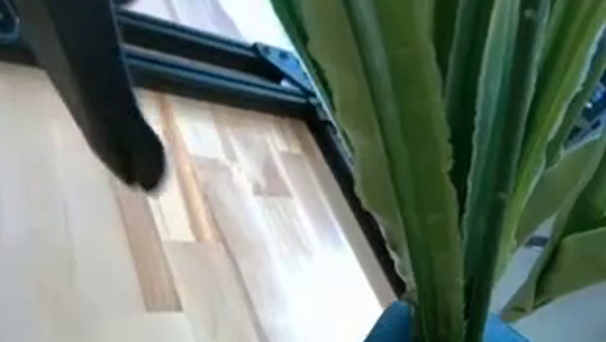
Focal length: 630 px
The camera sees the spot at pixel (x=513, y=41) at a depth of 7.9 centimeters.
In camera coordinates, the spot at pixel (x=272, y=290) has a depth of 43.1 centimeters.
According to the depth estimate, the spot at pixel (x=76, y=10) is 11.1 centimeters from the camera.
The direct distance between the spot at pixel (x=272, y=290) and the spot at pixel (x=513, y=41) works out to 36.8 centimeters.
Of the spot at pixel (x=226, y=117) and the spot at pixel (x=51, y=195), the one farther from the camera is the spot at pixel (x=226, y=117).
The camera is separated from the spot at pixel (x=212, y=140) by 51.4 centimeters.
